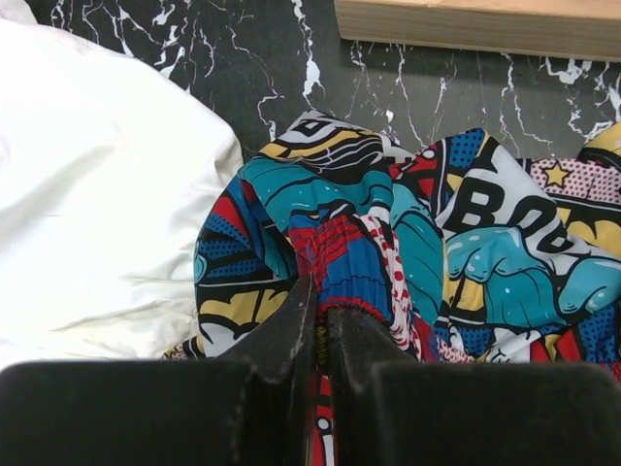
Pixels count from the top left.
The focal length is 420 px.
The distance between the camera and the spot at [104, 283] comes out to 306 mm.
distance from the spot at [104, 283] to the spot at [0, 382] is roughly 299 mm
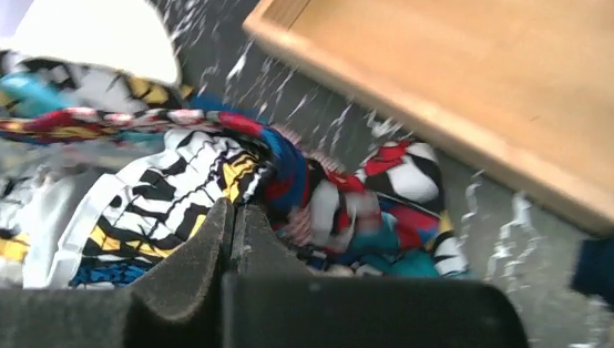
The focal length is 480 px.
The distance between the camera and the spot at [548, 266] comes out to 369 mm.
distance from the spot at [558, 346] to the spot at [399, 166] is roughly 165 mm
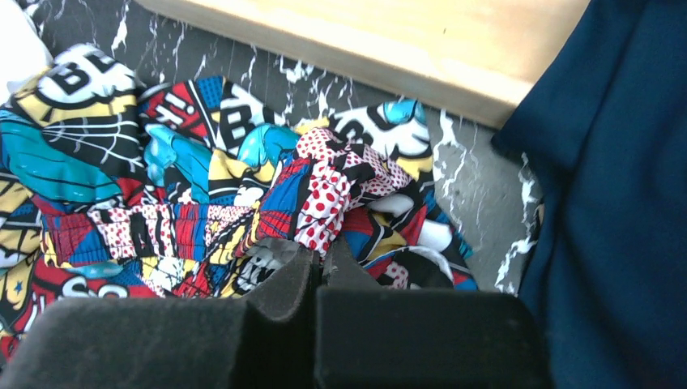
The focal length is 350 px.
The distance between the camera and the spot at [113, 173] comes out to 269 mm.
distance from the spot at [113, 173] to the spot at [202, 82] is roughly 101 mm
